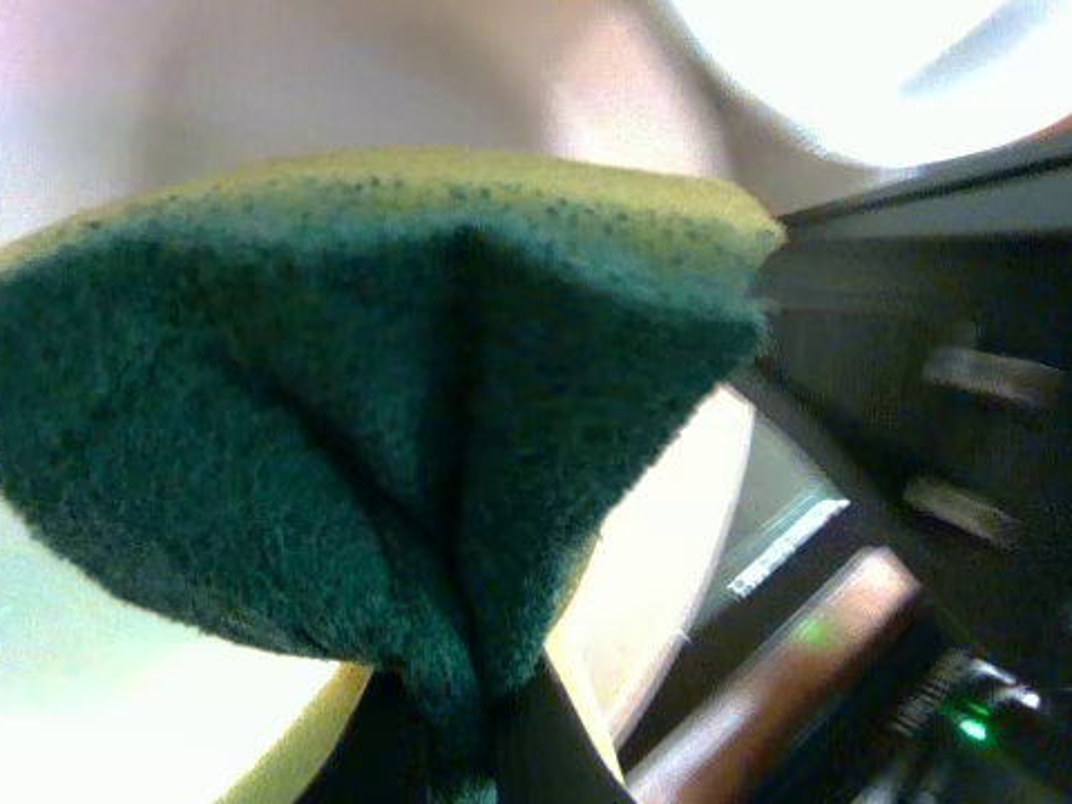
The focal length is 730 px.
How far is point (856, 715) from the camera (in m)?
0.268
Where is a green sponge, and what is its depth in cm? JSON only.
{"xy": [327, 376], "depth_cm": 6.7}
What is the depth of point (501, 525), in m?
0.070
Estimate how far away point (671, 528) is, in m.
0.180
